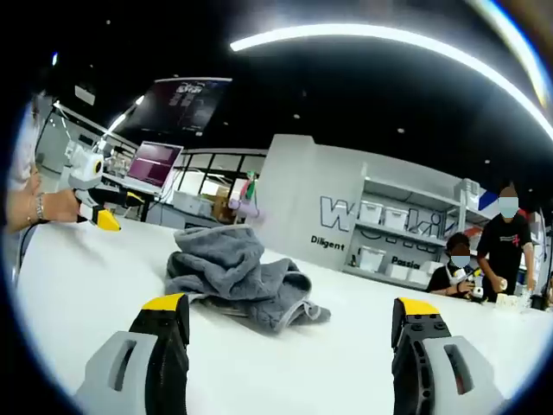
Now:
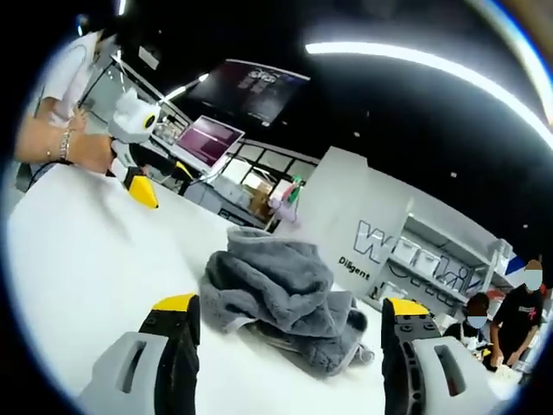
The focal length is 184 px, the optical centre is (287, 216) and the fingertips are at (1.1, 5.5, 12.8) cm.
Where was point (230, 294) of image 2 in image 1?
[181, 279]
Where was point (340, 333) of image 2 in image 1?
[275, 292]
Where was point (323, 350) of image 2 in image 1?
[264, 309]
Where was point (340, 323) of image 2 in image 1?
[273, 284]
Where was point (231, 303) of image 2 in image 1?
[183, 285]
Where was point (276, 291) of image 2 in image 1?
[212, 268]
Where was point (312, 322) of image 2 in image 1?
[244, 286]
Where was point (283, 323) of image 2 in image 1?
[222, 292]
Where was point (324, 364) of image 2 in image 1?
[266, 321]
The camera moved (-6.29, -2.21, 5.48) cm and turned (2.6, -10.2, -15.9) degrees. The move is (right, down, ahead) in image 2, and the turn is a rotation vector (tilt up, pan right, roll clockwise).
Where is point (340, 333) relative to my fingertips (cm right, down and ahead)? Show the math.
Same point in image 1: (275, 292)
Lens distortion: too large to triangulate
Depth by eye ≈ 16.1 cm
Right of the camera ≈ 5.7 cm
Down from the camera ≈ 12.4 cm
Offset = (right, down, depth) − fingertips = (5.7, 12.4, 16.1) − (1.1, 5.5, 12.8) = (4.6, 6.9, 3.3) cm
Between the fingers? no
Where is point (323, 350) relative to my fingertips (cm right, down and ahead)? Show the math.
Same point in image 1: (264, 309)
Lens distortion: too large to triangulate
Depth by eye ≈ 15.3 cm
Right of the camera ≈ 3.8 cm
Down from the camera ≈ 14.1 cm
Offset = (right, down, depth) − fingertips = (3.8, 14.1, 15.3) − (1.1, 5.5, 12.8) = (2.7, 8.6, 2.5) cm
Between the fingers? no
